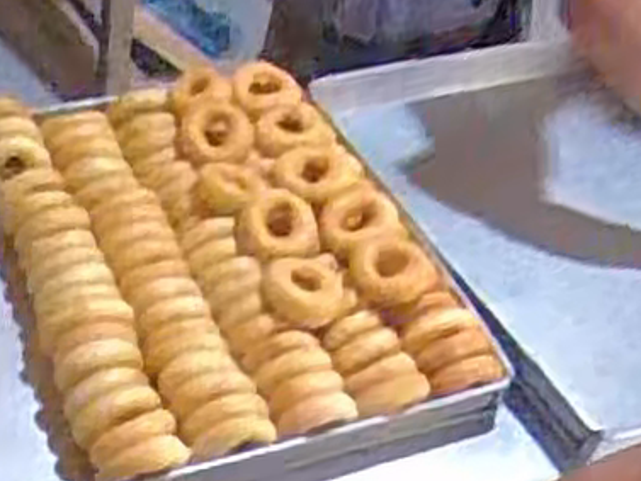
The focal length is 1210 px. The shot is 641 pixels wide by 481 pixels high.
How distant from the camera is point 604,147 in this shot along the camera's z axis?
147.8 centimetres

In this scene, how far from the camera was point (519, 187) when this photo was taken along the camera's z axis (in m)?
1.428

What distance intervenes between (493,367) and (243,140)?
0.337m

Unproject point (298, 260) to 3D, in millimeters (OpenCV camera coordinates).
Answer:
(-20, 18, 1092)

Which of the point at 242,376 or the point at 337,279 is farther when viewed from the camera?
the point at 337,279

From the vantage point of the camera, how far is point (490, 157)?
1.425m

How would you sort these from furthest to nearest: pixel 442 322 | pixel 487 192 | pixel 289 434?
pixel 487 192, pixel 442 322, pixel 289 434

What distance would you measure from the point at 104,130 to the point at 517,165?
0.498 metres

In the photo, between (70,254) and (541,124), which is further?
(541,124)

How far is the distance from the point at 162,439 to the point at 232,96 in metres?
0.442

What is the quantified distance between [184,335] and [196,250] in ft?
0.354

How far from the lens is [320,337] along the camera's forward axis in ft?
3.405

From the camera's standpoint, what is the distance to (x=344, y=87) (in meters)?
1.340

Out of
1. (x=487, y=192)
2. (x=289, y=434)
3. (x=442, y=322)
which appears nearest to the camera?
(x=289, y=434)

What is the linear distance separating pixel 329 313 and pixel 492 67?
1.685ft

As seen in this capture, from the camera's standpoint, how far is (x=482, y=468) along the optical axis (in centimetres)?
104.5

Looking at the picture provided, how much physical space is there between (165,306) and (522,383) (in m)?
0.314

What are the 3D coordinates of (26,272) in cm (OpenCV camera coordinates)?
(-26.1, 2.8, 105.4)

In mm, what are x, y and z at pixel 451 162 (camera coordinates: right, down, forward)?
(146, -88, 1405)

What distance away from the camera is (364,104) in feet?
4.452

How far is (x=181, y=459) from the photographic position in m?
0.922

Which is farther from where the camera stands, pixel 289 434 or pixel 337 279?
pixel 337 279

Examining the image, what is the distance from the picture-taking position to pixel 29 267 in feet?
3.462
